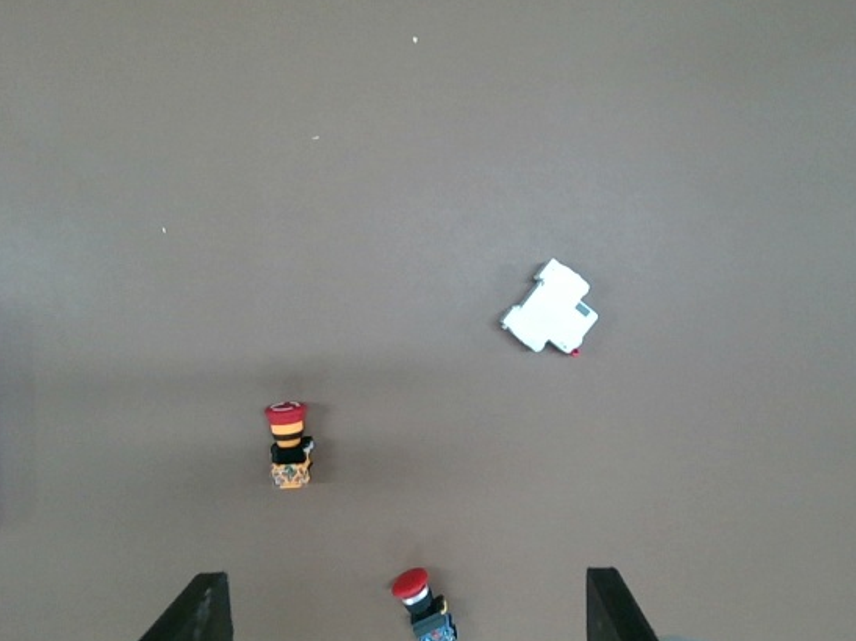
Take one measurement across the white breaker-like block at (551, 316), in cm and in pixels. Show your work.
Real size ≈ 7.8 cm
Endpoints: (528, 347), (582, 278)
Apparent size = sqrt((582 - 528)^2 + (347 - 278)^2) = 88 px
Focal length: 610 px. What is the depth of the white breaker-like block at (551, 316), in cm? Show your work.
Distance = focal length * real size / apparent size = 610 * 7.8 / 88 = 54.1 cm
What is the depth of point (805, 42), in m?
0.56
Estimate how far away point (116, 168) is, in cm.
56.1
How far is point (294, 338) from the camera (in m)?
0.58
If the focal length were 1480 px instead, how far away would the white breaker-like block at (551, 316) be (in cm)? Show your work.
Distance = focal length * real size / apparent size = 1480 * 7.8 / 88 = 131.2 cm
